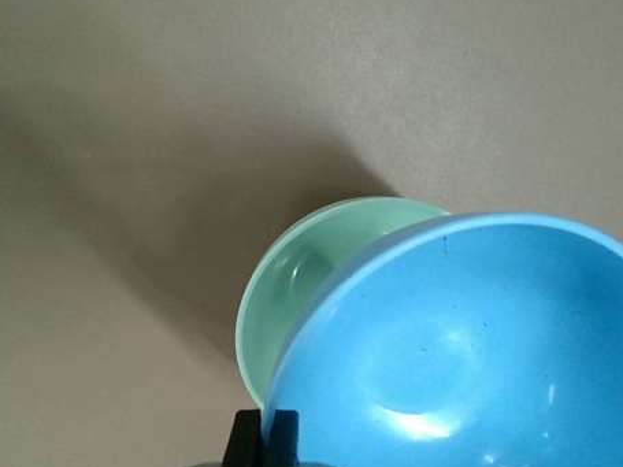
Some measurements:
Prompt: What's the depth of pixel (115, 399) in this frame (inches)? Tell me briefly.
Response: About 12.0in.

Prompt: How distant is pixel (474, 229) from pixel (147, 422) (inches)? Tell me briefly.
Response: Around 9.6in.

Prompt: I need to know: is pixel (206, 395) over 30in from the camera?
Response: No.

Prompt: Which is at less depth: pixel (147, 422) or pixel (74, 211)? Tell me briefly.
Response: It's pixel (74, 211).

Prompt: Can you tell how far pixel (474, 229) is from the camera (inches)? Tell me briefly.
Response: It's 6.0in away.

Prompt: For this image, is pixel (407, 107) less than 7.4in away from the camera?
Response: No.

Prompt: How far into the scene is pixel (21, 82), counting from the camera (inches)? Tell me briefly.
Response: Somewhere near 9.8in.

